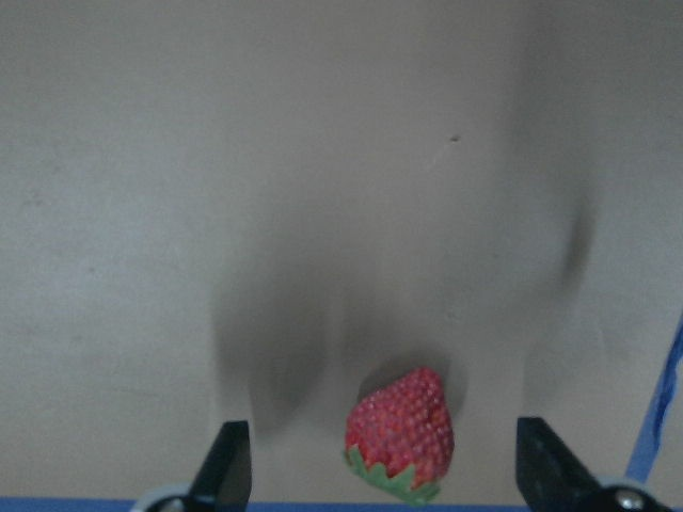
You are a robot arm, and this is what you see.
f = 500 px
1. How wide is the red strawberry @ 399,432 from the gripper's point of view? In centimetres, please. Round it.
3cm.
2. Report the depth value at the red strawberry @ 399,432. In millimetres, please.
139mm.
